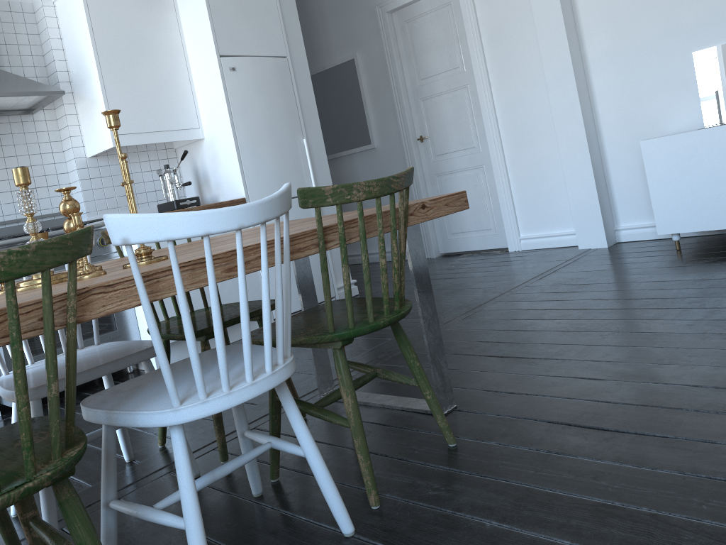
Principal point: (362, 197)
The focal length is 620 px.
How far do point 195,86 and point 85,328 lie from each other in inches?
68.1

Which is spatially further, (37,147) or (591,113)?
(591,113)

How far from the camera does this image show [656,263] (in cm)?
373

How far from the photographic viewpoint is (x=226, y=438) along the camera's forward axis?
2264 millimetres

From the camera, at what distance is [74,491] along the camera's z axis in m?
1.12

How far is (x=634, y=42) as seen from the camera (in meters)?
4.44

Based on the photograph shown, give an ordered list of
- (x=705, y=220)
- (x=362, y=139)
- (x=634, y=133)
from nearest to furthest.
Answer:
(x=705, y=220) < (x=634, y=133) < (x=362, y=139)

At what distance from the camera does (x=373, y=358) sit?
9.51 ft

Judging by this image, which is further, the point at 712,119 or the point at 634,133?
the point at 634,133

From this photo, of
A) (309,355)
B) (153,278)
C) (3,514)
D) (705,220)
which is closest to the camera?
(153,278)

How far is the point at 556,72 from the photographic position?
4.64 m

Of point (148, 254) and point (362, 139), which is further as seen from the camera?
point (362, 139)

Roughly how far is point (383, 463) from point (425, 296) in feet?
1.79

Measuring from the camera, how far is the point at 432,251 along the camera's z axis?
5903 mm

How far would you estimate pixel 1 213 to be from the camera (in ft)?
12.4

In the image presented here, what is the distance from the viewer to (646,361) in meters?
2.19

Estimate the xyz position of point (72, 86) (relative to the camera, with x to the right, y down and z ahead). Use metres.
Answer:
(-1.88, -0.72, 4.04)

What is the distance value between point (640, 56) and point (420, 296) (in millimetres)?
3235

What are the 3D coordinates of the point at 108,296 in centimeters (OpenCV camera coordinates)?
(-48, 19, 118)

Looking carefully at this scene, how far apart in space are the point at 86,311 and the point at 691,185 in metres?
3.67

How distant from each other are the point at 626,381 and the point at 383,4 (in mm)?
4555

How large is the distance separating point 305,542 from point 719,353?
1521 mm

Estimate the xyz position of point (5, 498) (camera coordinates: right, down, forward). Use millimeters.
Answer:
(-550, 461, 959)
